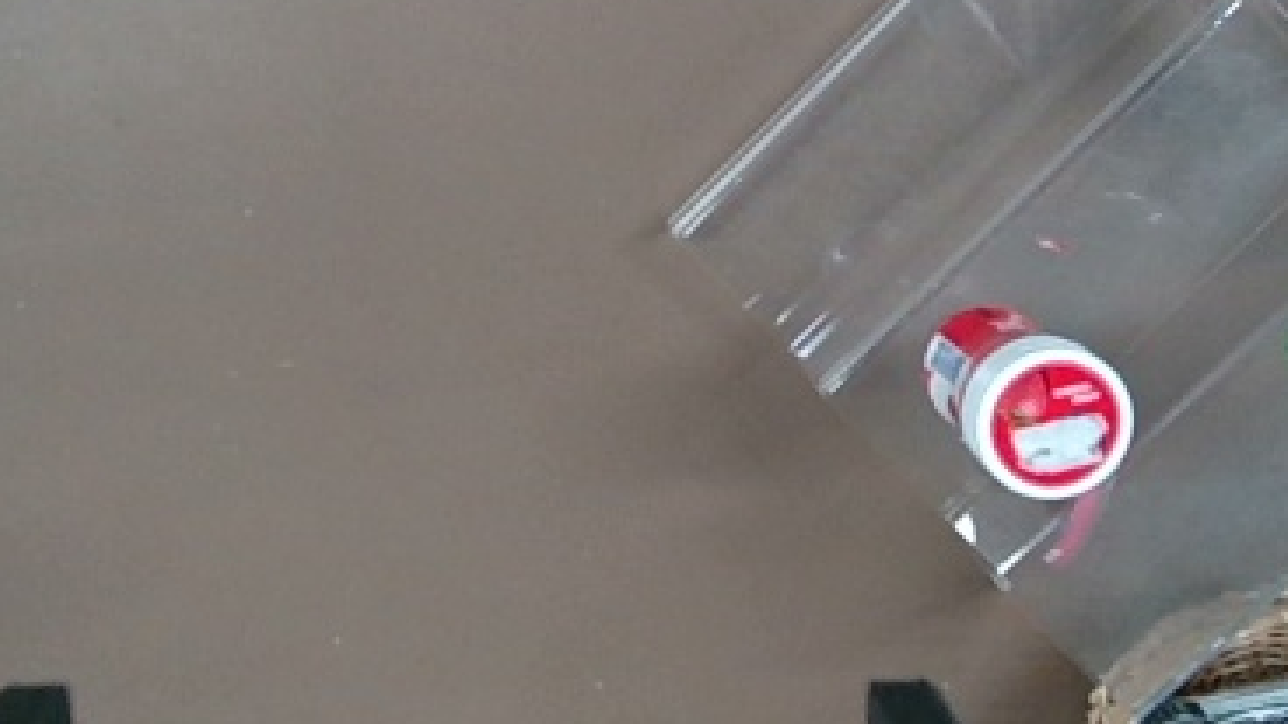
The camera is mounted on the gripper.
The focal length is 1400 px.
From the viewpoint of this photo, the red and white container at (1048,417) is 421mm away.
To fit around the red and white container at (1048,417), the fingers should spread 45mm.
